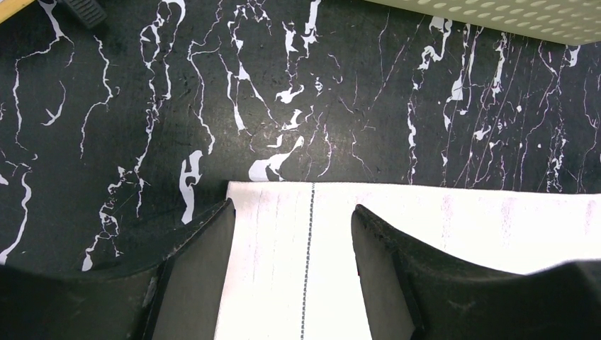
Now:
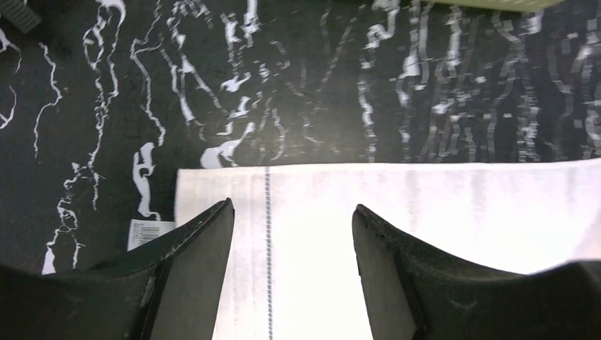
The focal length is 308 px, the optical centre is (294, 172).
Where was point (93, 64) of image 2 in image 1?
[148, 63]
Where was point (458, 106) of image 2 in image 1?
[497, 133]
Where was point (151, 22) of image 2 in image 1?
[211, 23]
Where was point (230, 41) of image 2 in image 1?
[288, 50]
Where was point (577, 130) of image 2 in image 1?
[598, 164]
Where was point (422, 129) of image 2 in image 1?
[461, 154]
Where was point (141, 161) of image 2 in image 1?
[188, 169]
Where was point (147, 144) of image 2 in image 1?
[196, 152]
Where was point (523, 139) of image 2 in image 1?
[552, 170]
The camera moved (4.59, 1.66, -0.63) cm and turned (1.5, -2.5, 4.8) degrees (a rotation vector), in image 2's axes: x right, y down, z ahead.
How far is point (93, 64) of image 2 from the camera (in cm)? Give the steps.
Match in image 1: (148, 63)
Lens distortion: small
Without the rotation = (148, 63) rotated by (-1.5, 2.5, -4.8) degrees = (157, 86)
Disparity in x = 157 - 93 = 64 px
Pixels from centre = 157 - 294 = -137 px
Depth = (focal length · move right - pixels from centre · move ahead) / disparity = (308 · 4.59 - (-137) · (-0.63)) / 64 = (1413.72 - 86.31) / 64 = 1327.41 / 64 = 20.7 cm
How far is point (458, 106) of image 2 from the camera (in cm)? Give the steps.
Match in image 1: (497, 133)
Lens distortion: small
Without the rotation = (497, 133) rotated by (-1.5, 2.5, -4.8) degrees = (512, 122)
Disparity in x = 512 - 458 = 54 px
Pixels from centre = 512 - 294 = 218 px
Depth = (focal length · move right - pixels from centre · move ahead) / disparity = (308 · 4.59 - 218 · (-0.63)) / 54 = (1413.72 - (-137.34)) / 54 = 1551.06 / 54 = 28.7 cm
